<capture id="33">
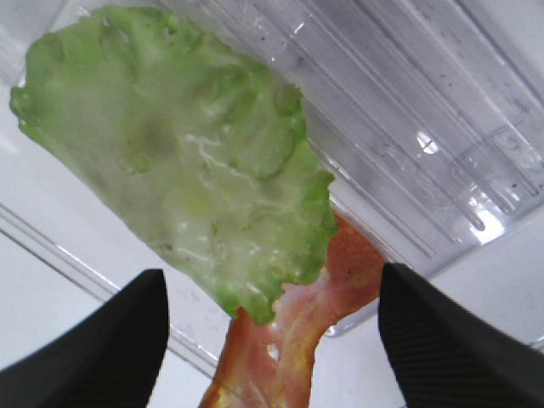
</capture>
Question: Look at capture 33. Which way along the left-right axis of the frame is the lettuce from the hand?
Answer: left

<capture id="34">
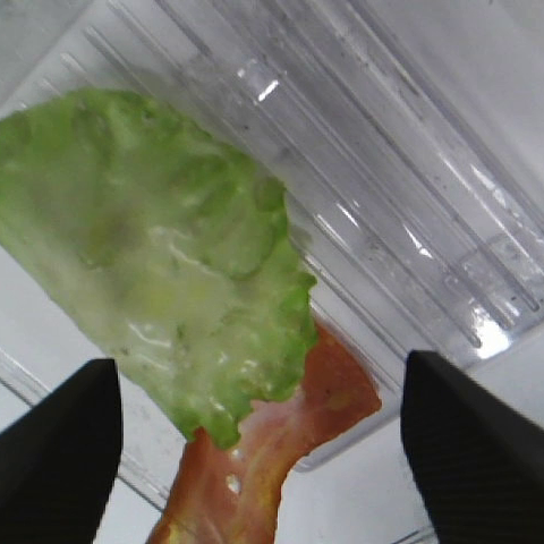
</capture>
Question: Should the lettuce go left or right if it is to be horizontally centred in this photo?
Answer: right

